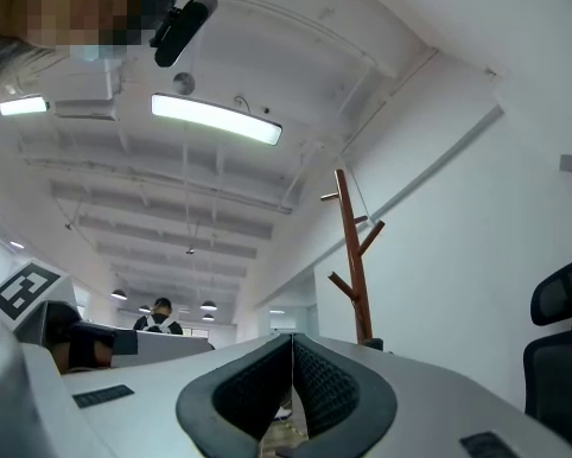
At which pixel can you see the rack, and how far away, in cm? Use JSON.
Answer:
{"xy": [354, 268], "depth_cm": 37.9}

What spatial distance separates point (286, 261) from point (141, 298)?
6254 mm

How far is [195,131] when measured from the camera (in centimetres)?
203.8

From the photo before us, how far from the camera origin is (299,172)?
2.308m

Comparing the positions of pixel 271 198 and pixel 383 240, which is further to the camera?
pixel 271 198

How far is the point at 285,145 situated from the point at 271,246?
7.057 feet

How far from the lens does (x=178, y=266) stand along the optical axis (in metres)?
4.809

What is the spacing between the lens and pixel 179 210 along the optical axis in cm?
342.1

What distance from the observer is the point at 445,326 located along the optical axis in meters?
0.669

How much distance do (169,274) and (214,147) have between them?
4728mm

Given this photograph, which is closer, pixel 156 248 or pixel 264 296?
pixel 264 296

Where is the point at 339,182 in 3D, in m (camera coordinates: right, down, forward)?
(0.166, -0.148, 0.538)

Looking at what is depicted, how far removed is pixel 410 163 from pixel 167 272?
20.737ft

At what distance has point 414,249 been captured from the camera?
0.994 m

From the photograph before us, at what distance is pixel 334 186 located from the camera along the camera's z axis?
203.1 cm

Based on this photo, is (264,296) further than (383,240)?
Yes

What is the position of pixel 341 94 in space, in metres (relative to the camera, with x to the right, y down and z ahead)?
(0.557, -1.444, 1.632)

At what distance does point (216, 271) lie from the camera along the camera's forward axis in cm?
493.8
